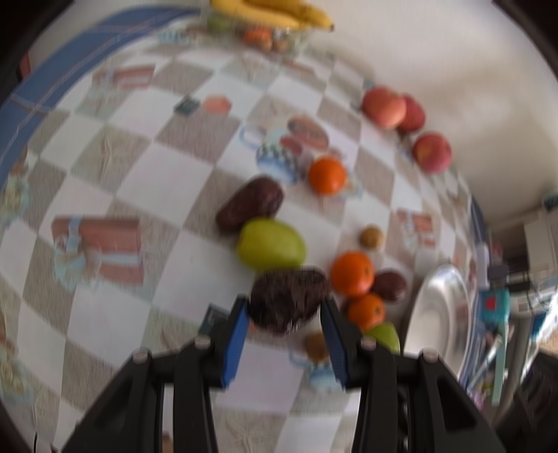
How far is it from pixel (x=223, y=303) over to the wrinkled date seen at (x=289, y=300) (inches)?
I'd say 2.6 inches.
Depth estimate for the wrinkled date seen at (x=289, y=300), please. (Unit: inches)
It's roughly 4.5 inches from the lens.
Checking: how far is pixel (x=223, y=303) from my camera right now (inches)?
The camera is 6.1 inches from pixel (x=223, y=303).
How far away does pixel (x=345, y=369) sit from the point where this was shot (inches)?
2.7 inches from the camera.
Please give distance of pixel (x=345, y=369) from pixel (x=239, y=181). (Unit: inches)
6.5 inches or so.
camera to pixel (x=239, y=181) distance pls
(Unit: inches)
I'd say 7.1 inches.
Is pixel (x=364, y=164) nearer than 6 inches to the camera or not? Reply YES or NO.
NO.
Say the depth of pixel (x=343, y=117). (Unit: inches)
Estimated at 10.0 inches.
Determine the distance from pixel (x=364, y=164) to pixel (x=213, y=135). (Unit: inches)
Close to 7.2 inches.
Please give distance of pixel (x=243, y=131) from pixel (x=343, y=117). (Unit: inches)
roughly 6.1 inches
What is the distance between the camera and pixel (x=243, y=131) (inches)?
Somewhere near 7.5 inches.
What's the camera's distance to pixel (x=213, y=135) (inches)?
Roughly 7.0 inches from the viewpoint.
